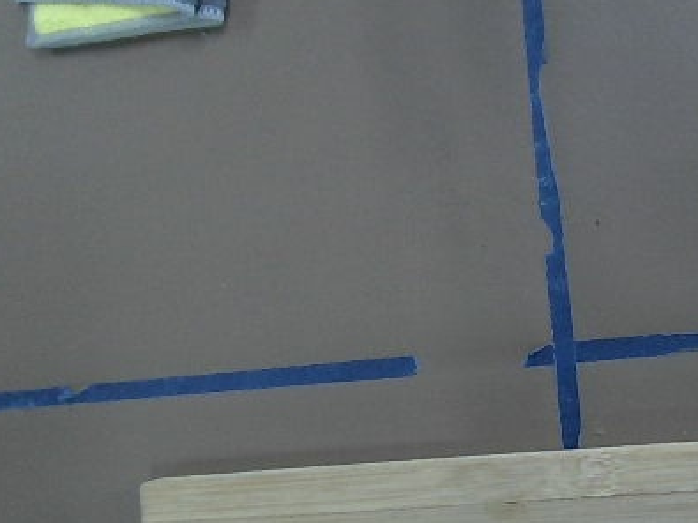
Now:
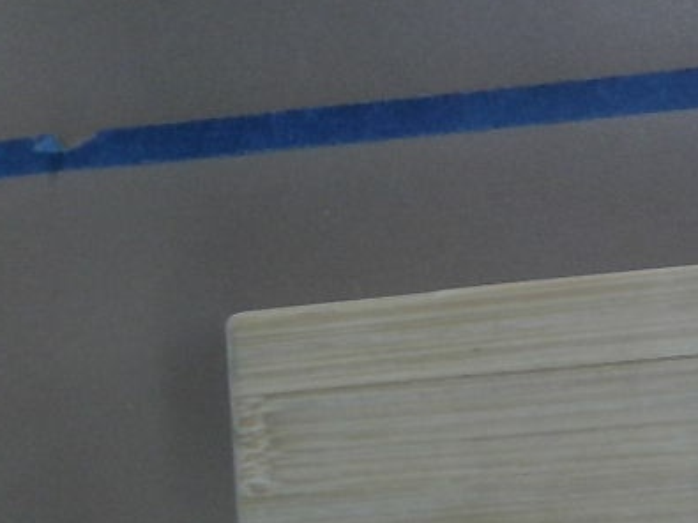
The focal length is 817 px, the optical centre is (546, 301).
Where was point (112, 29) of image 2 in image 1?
[92, 335]
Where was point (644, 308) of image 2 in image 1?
[311, 489]
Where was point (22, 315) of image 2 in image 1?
[61, 473]
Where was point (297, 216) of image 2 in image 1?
[176, 429]
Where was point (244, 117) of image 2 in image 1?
[151, 380]
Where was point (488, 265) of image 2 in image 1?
[260, 457]
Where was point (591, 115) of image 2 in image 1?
[304, 383]
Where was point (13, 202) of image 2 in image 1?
[54, 418]
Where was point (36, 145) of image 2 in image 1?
[62, 391]
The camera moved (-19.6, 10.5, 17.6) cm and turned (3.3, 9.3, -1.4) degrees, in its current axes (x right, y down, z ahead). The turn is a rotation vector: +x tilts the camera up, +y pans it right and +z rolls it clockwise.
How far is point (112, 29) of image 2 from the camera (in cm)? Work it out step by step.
Match in image 1: (92, 335)
Lens distortion: small
Corrected for the turn = (92, 335) rotated by (-3.3, -9.3, 1.4) degrees = (-104, 375)
Disparity in y = 375 - 29 = 346 px
Pixels from centre = 375 - 301 = 74 px
Depth = (focal length * move down - pixels from centre * move ahead) / disparity = (817 * 10.5 - 74 * 17.6) / 346 = (8578.5 - 1302.4) / 346 = 7276.1 / 346 = 21.0 cm
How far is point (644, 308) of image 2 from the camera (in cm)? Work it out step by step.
Match in image 1: (311, 489)
Lens distortion: small
Corrected for the turn = (311, 489) rotated by (-3.3, -9.3, 1.4) degrees = (148, 545)
Disparity in x = 148 - 644 = -496 px
Pixels from centre = 148 - 546 = -398 px
Depth = (focal length * move right - pixels from centre * move ahead) / disparity = (817 * (-19.6) - (-398) * 17.6) / (-496) = (-16013.2 - (-7004.8)) / (-496) = -9008.4 / (-496) = 18.2 cm
